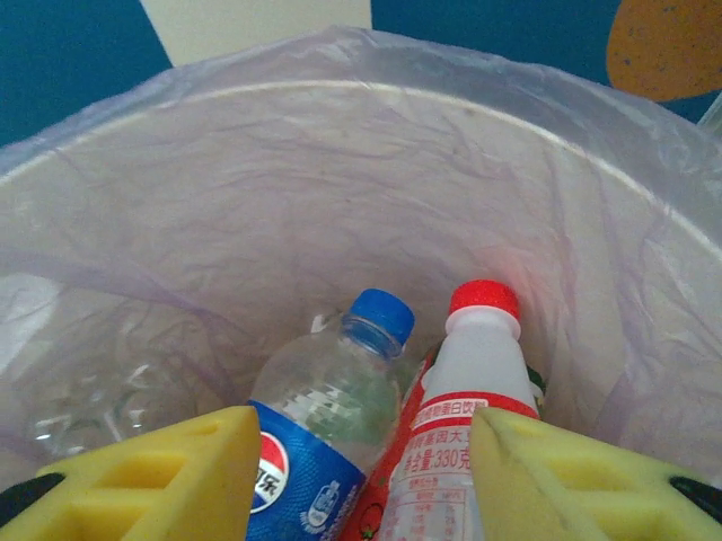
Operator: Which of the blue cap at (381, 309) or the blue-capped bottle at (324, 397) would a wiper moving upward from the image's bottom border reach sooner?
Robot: The blue-capped bottle.
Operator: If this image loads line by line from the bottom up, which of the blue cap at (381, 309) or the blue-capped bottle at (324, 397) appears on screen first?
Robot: The blue-capped bottle.
